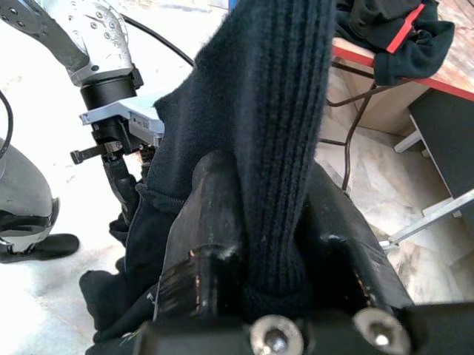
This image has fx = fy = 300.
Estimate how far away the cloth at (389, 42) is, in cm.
53.6
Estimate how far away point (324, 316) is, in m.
0.061
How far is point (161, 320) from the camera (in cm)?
6.1
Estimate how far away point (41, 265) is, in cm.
78.6
